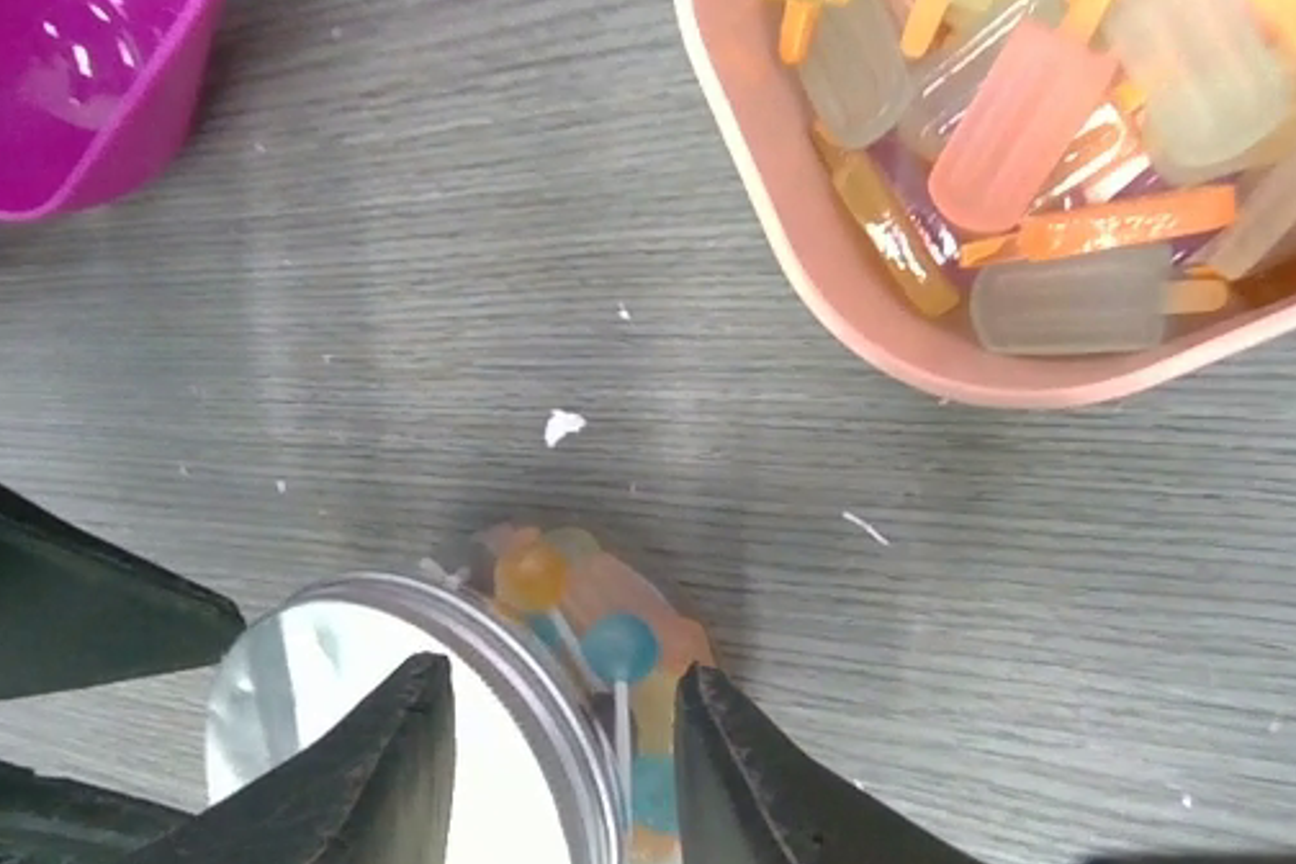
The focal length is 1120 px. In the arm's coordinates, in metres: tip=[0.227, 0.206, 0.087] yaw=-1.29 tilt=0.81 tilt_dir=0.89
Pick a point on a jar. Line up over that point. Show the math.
Jar: pixel (569, 646)
Going straight down, the gripper lands at: (772, 570)
Offset right in the picture ~ -0.022 m
Offset up in the picture ~ -0.008 m
Picture right, in the arm's axes = (cos(yaw), sin(yaw)) = (cos(-1.29), sin(-1.29)) = (0.277, -0.961)
Picture up, in the arm's axes = (-sin(yaw), cos(yaw)) = (0.961, 0.277)
Move = offset right * picture right + offset up * picture up = -0.022 * (0.277, -0.961) + (-0.008) * (0.961, 0.277) = (-0.014, 0.019) m
Target = tip + move = (0.227, 0.206) + (-0.014, 0.019) = (0.213, 0.225) m
Length of the move = sqrt((-0.014)**2 + 0.019**2) = 0.024 m
Lined up to begin with (within 0.02 m)? 0.024 >= 0.02, so no
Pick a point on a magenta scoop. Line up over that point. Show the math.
Magenta scoop: pixel (63, 16)
Going straight down, the gripper lands at: (772, 570)
Offset right in the picture ~ -0.155 m
Offset up in the picture ~ 0.110 m
Picture right, in the arm's axes = (cos(yaw), sin(yaw)) = (cos(-1.29), sin(-1.29)) = (0.277, -0.961)
Picture up, in the arm's axes = (-sin(yaw), cos(yaw)) = (0.961, 0.277)
Move = offset right * picture right + offset up * picture up = -0.155 * (0.277, -0.961) + 0.110 * (0.961, 0.277) = (0.063, 0.179) m
Target = tip + move = (0.227, 0.206) + (0.063, 0.179) = (0.290, 0.385) m
Length of the move = sqrt(0.063**2 + 0.179**2) = 0.190 m
Lined up to begin with (within 0.02 m)? 0.190 >= 0.02, so no
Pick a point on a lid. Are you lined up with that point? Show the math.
Lid: pixel (538, 793)
Going straight down, the gripper lands at: (772, 570)
Offset right in the picture ~ -0.010 m
Offset up in the picture ~ -0.022 m
Picture right, in the arm's axes = (cos(yaw), sin(yaw)) = (cos(-1.29), sin(-1.29)) = (0.277, -0.961)
Picture up, in the arm's axes = (-sin(yaw), cos(yaw)) = (0.961, 0.277)
Move = offset right * picture right + offset up * picture up = -0.010 * (0.277, -0.961) + (-0.022) * (0.961, 0.277) = (-0.024, 0.004) m
Target = tip + move = (0.227, 0.206) + (-0.024, 0.004) = (0.203, 0.210) m
Length of the move = sqrt((-0.024)**2 + 0.004**2) = 0.024 m
Lined up (within 0.02 m)? 0.024 >= 0.02, so no
